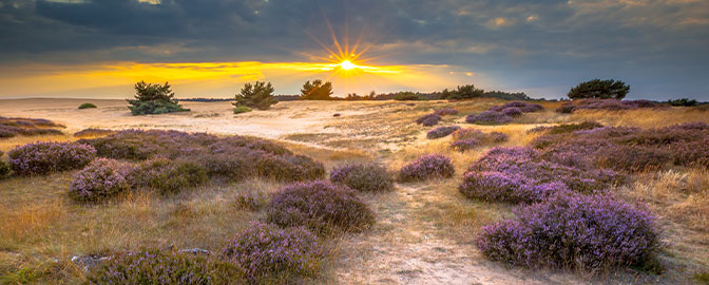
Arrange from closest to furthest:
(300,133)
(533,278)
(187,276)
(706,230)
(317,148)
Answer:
1. (187,276)
2. (533,278)
3. (706,230)
4. (317,148)
5. (300,133)

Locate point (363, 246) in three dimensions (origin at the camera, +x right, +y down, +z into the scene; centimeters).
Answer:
(13, 154, 469)

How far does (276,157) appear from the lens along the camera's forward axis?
32.9 ft

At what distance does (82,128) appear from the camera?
26.8 m

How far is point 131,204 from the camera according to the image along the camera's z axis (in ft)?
19.0

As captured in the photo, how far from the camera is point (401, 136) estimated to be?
65.8ft

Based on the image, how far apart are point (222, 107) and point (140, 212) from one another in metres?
57.6

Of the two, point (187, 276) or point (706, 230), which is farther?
point (706, 230)

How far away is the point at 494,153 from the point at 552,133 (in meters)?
5.72

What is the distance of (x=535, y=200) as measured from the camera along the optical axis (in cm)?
611

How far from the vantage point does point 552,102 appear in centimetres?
3359

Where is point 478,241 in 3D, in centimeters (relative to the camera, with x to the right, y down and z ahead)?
(175, 140, 446)

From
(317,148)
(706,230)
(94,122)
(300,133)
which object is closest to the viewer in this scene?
(706,230)

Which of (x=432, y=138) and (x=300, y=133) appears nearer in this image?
(x=432, y=138)

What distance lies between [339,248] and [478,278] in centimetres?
181

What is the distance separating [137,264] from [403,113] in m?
33.0

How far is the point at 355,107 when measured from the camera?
160ft

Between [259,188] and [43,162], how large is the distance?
211 inches

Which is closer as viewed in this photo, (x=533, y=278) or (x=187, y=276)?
(x=187, y=276)

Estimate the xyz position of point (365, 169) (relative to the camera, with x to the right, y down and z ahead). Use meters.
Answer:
(0.31, 0.75, 8.75)

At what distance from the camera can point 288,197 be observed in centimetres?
588

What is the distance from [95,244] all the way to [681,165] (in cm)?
1205

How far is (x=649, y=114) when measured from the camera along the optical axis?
17.4 m
